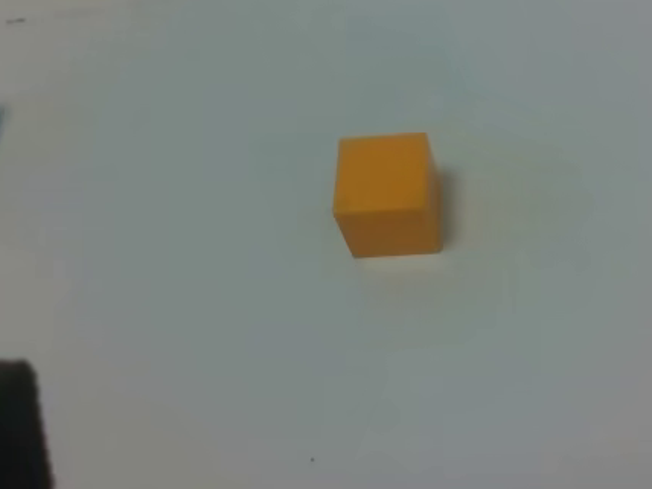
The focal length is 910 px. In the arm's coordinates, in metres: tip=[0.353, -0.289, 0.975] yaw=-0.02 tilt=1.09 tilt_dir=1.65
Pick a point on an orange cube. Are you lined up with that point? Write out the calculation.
Orange cube: at (386, 194)
Spot straight below the gripper: below the picture
Offset right in the picture ≈ -0.021 m
Offset up in the picture ≈ 0.177 m
Picture right, in the arm's axes = (cos(yaw), sin(yaw)) = (cos(-0.02), sin(-0.02)) = (1.000, -0.020)
Picture up, in the arm's axes = (-sin(yaw), cos(yaw)) = (0.020, 1.000)
Move = offset right × picture right + offset up × picture up = -0.021 × (1.000, -0.020) + 0.177 × (0.020, 1.000) = (-0.017, 0.177) m
New position = tip + move = (0.353, -0.289) + (-0.017, 0.177) = (0.336, -0.112) m
Length of the move = √((-0.017)² + 0.177²) = 0.178 m
Lined up (within 0.02 m)? 0.178 ≥ 0.02, so no
